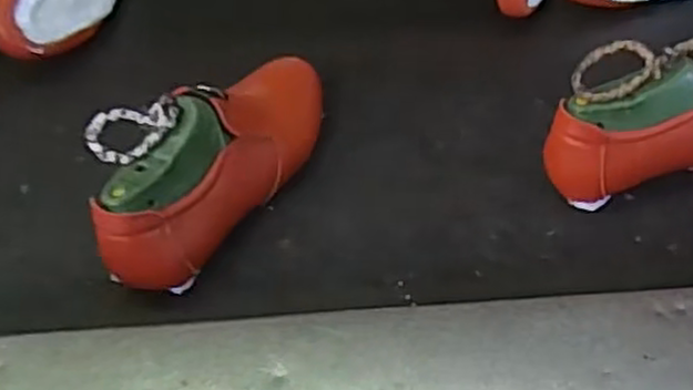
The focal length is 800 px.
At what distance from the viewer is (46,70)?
818 millimetres

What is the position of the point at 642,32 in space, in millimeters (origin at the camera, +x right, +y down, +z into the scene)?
(315, -173, 825)

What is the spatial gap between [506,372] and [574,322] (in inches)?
2.33

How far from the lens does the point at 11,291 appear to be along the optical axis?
2.043ft

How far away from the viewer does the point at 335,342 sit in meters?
0.502

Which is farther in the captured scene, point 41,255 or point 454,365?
point 41,255

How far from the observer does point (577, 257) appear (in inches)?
23.18

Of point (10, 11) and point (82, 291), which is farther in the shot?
point (10, 11)

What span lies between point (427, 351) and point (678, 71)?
0.979 feet

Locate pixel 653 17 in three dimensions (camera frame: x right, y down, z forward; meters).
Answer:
(0.337, -0.196, 0.852)

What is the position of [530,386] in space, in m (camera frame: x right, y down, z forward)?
(0.109, 0.113, 0.463)

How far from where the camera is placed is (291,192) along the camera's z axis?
2.185 feet

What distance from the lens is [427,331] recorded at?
0.503 metres

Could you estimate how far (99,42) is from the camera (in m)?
0.853

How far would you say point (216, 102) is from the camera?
0.626 metres

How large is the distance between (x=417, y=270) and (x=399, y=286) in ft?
0.065

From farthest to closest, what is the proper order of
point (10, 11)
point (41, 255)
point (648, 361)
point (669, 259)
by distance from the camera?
point (10, 11)
point (41, 255)
point (669, 259)
point (648, 361)

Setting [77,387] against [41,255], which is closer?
[77,387]

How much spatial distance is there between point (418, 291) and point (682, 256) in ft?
0.665

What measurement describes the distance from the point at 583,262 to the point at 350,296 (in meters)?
0.176

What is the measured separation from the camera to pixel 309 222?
0.639 metres

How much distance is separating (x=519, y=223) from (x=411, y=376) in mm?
194

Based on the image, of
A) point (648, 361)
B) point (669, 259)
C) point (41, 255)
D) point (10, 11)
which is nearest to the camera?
point (648, 361)
